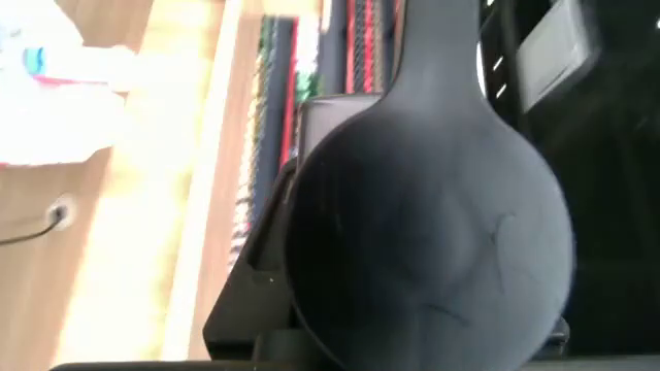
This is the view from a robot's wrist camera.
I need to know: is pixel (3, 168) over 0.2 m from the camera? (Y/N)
Y
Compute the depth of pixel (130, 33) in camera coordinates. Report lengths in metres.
about 0.659 m
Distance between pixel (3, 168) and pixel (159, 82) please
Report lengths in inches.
about 12.7 in
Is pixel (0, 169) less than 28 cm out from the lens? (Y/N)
N
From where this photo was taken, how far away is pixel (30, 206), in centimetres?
about 46.3 cm
